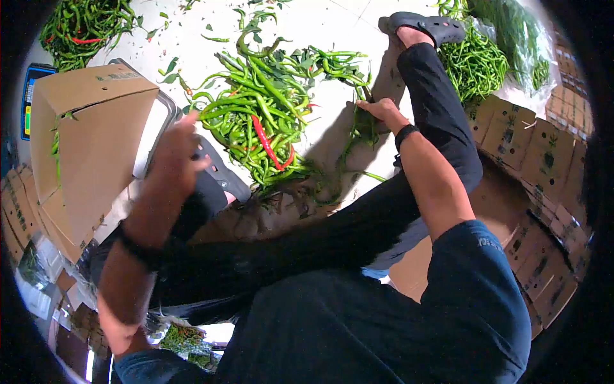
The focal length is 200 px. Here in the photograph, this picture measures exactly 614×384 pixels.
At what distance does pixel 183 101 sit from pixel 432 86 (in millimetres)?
686

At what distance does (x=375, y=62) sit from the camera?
0.48 m

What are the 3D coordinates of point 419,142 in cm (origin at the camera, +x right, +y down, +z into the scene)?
(22.1, -7.2, 31.1)

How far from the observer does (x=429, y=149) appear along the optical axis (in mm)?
289

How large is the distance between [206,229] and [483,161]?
0.98 meters

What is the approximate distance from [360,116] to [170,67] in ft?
2.00

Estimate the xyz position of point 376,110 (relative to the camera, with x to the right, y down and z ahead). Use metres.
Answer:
(0.196, -0.179, 0.455)

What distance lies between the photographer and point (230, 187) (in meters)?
0.55

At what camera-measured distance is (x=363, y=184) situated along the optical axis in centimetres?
68.5

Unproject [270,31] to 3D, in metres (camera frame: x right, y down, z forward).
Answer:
(-0.080, -0.413, 0.427)

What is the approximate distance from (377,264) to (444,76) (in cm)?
47.3

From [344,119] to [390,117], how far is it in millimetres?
188

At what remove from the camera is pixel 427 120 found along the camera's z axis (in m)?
0.37

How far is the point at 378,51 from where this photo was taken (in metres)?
0.47

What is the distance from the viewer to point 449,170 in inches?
9.85

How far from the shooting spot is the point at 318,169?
0.66m

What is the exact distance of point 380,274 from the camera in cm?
40.2

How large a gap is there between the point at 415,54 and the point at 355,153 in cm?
37.5
